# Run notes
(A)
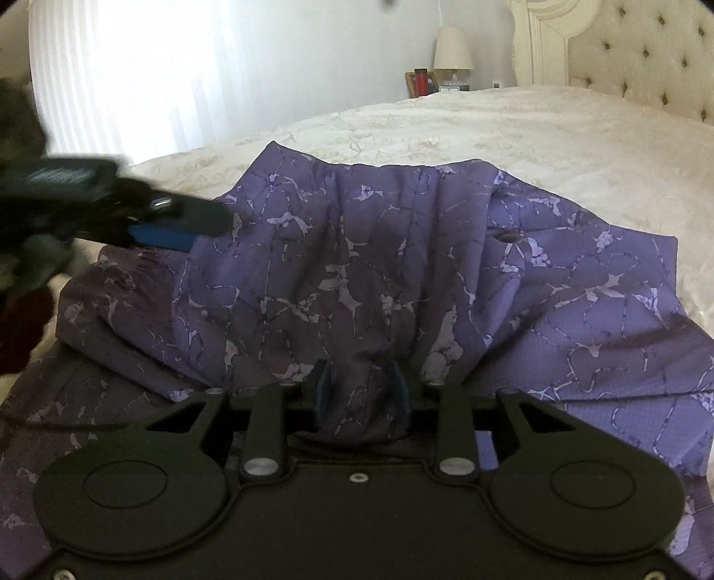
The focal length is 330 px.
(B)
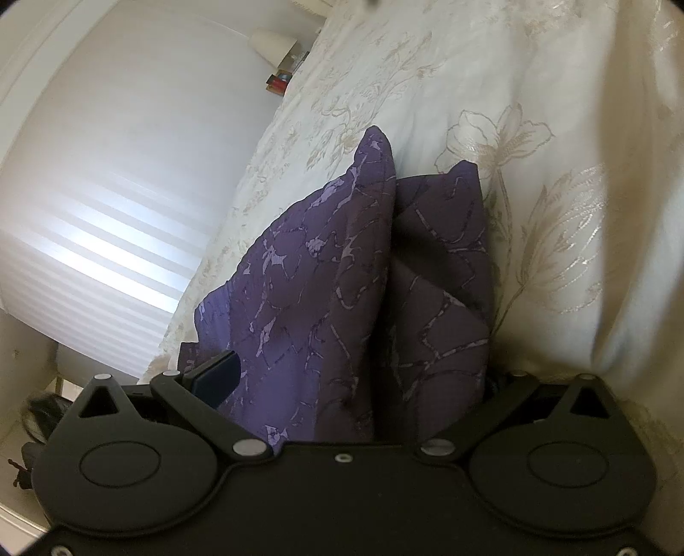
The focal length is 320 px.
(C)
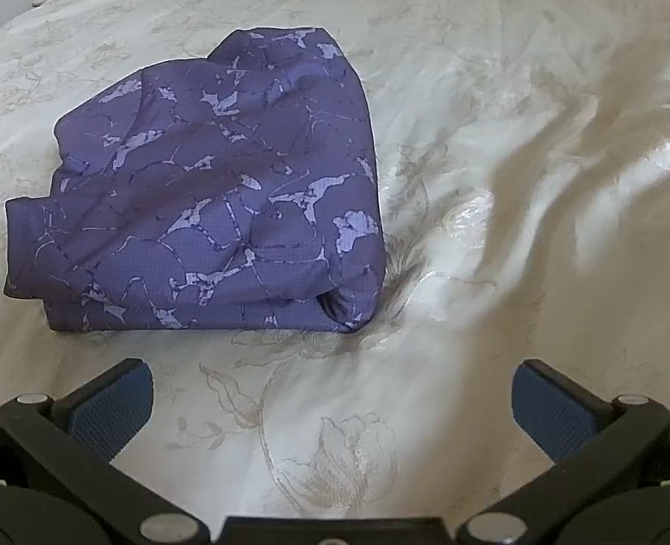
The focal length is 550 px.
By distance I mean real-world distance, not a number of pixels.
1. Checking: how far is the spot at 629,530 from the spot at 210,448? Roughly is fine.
About 0.2 m
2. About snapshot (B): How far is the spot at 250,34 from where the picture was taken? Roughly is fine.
About 1.4 m
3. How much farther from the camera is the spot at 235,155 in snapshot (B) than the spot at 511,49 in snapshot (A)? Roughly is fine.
0.4 m
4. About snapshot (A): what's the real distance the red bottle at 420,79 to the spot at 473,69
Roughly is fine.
About 0.3 m
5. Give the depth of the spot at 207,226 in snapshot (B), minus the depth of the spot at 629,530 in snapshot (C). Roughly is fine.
1.4 m
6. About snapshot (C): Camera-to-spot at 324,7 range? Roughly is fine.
About 0.6 m
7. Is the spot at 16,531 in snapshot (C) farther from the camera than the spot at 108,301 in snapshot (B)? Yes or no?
No
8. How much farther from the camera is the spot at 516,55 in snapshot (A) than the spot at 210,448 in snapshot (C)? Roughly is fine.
0.8 m
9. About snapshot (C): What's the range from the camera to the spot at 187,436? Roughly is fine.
About 0.2 m
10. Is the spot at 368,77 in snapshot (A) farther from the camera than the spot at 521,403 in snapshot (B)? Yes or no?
Yes
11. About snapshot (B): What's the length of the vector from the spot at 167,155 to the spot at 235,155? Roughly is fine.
About 0.4 m
